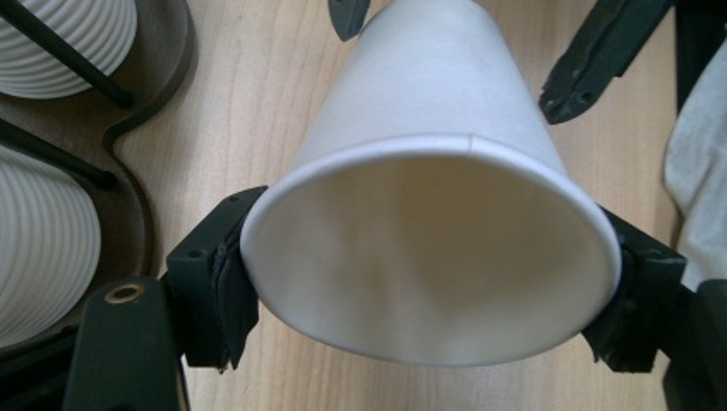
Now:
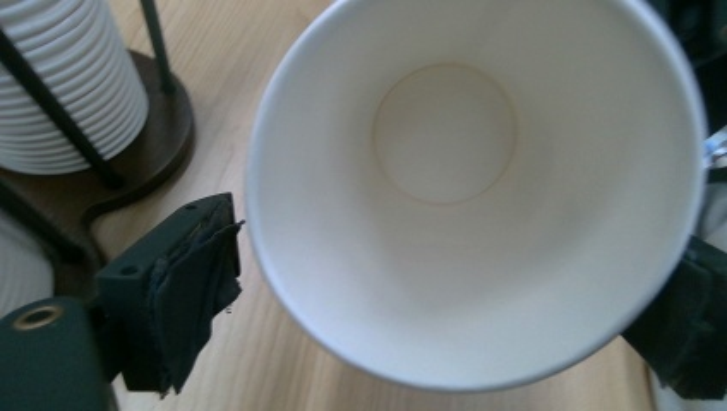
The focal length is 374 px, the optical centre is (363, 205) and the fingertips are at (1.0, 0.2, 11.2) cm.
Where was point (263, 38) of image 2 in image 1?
out of view
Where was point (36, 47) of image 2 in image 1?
out of view
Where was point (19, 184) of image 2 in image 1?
[28, 112]
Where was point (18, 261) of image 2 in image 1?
[58, 196]
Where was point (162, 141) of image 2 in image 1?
[161, 45]
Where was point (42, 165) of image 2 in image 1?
[42, 89]
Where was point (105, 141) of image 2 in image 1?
[101, 54]
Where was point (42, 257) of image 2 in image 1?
[77, 188]
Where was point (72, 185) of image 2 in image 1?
[82, 108]
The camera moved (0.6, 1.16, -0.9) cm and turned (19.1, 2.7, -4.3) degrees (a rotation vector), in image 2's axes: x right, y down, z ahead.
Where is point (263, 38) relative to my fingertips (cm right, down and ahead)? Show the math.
In image 1: out of view, so can't triangulate
Depth ≈ 25.9 cm
Right of the camera ≈ -7.0 cm
Down from the camera ≈ -11.7 cm
Offset = (right, down, depth) − fingertips = (-7.0, -11.7, 25.9) − (1.0, 0.2, 11.2) = (-8.0, -11.9, 14.7) cm
Between the fingers? no
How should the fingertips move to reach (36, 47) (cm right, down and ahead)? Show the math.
In image 1: out of view, so can't triangulate
Depth ≈ 12.7 cm
Right of the camera ≈ -11.2 cm
Down from the camera ≈ -5.5 cm
Offset = (right, down, depth) − fingertips = (-11.2, -5.5, 12.7) − (1.0, 0.2, 11.2) = (-12.2, -5.7, 1.5) cm
Between the fingers? no
